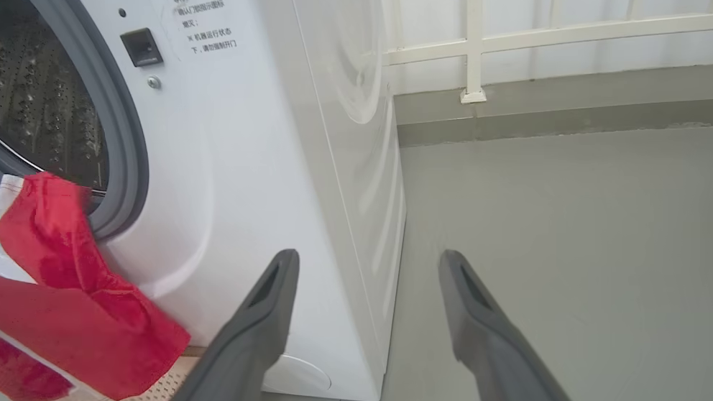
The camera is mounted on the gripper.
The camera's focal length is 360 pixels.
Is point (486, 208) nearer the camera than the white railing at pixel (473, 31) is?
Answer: yes
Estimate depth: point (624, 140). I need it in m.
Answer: About 0.782 m from the camera.
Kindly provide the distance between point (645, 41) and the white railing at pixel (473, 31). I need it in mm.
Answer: 443 mm
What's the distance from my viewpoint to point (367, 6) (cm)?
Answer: 42.6 cm or so.
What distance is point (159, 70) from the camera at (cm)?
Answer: It's roughly 22.4 cm from the lens.
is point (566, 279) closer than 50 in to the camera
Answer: yes
